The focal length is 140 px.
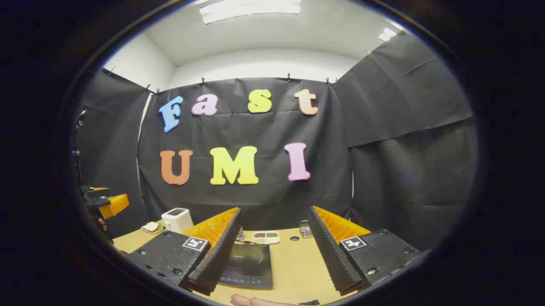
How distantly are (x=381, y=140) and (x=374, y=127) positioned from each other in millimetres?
114

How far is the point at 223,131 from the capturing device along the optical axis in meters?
1.027

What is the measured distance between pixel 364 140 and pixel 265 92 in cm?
94.7

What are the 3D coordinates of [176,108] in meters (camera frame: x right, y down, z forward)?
(-0.915, -0.511, 0.972)

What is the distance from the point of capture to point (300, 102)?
1093mm

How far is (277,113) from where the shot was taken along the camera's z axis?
1093mm

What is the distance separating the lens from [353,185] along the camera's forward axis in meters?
0.933

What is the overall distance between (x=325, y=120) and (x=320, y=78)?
729 millimetres

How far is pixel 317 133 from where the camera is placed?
3.325 feet

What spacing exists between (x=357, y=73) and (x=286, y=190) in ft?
3.965

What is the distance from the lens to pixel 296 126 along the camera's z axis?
105.6 cm

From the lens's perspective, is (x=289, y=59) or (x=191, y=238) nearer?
(x=191, y=238)

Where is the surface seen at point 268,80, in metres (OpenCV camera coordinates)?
(-0.051, -0.856, 1.162)

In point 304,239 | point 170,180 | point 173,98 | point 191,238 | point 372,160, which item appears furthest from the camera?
point 173,98

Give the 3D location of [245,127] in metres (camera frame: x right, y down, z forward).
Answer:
(-0.225, -0.263, 1.058)

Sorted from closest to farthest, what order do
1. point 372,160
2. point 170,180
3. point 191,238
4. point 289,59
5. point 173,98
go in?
point 191,238
point 372,160
point 170,180
point 173,98
point 289,59

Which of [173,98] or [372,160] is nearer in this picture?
[372,160]

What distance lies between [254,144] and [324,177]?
60.3 centimetres

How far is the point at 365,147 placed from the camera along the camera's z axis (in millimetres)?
792

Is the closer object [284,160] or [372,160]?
[372,160]

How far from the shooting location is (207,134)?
0.998 m

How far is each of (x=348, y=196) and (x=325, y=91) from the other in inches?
42.83

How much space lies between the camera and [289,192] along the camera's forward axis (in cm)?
96.0
